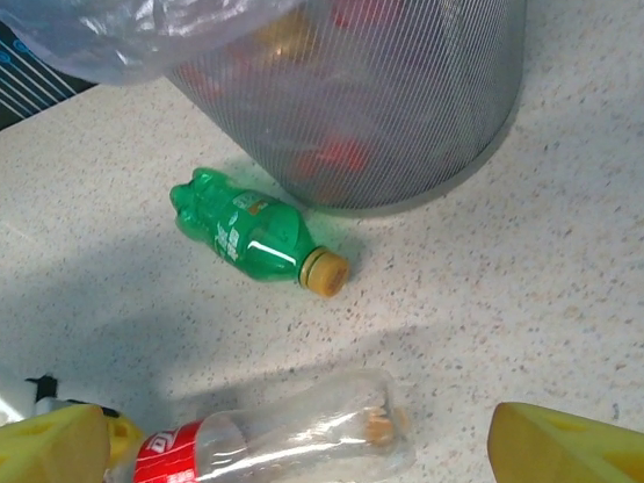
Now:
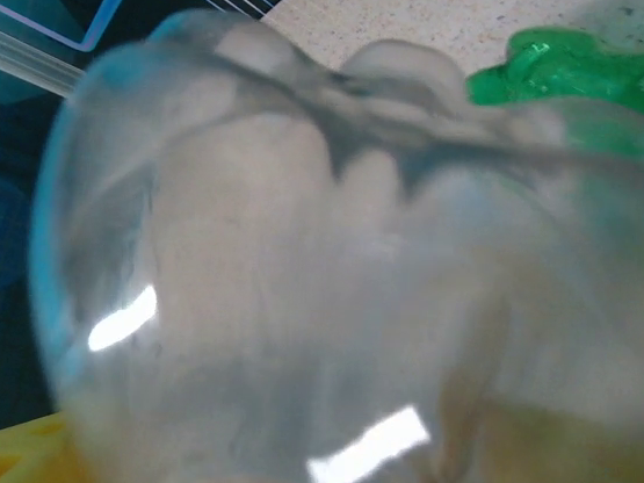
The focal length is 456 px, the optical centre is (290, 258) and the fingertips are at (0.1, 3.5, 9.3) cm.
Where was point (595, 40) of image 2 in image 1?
[229, 178]
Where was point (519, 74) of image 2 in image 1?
[198, 188]
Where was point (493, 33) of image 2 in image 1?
[198, 161]
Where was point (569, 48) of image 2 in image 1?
[218, 179]
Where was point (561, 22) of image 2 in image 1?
[218, 168]
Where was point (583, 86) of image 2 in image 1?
[221, 198]
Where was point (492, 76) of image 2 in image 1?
[186, 187]
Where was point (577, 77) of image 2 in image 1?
[219, 193]
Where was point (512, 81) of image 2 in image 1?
[195, 190]
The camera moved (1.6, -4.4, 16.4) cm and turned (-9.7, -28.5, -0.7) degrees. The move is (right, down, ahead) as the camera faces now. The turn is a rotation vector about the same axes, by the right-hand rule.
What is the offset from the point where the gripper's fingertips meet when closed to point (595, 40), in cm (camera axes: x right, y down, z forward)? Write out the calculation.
In image 1: (229, 178)
Lens distortion: small
Corrected for the turn = (229, 178) rotated by (9.7, 28.5, 0.7) degrees = (469, 86)
Parallax in x = 469 - 595 = -126 px
Pixels from centre = 469 - 290 = 179 px
Depth = (focal length * move right - pixels from centre * move ahead) / parallax = (456 * 1.6 - 179 * 16.4) / (-126) = (729.6 - 2935.6) / (-126) = -2206 / (-126) = 17.5 cm
Right of the camera ~ 11.9 cm
Down from the camera ~ -8.5 cm
Offset = (right, down, depth) - fingertips = (11.9, -8.5, 17.5) - (0.1, 3.5, 9.3) = (11.8, -12.0, 8.2) cm
Would closing now pinch that exact spot? no
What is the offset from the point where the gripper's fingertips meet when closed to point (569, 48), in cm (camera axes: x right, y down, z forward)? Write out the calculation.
In image 1: (218, 179)
Lens distortion: small
Corrected for the turn = (218, 179) rotated by (9.7, 28.5, 0.7) degrees = (456, 89)
Parallax in x = 456 - 569 = -113 px
Pixels from centre = 456 - 290 = 166 px
Depth = (focal length * move right - pixels from centre * move ahead) / parallax = (456 * 1.6 - 166 * 16.4) / (-113) = (729.6 - 2722.4) / (-113) = -1992.8 / (-113) = 17.6 cm
Right of the camera ~ 10.9 cm
Down from the camera ~ -8.3 cm
Offset = (right, down, depth) - fingertips = (10.9, -8.3, 17.6) - (0.1, 3.5, 9.3) = (10.8, -11.8, 8.3) cm
Would closing now pinch that exact spot? no
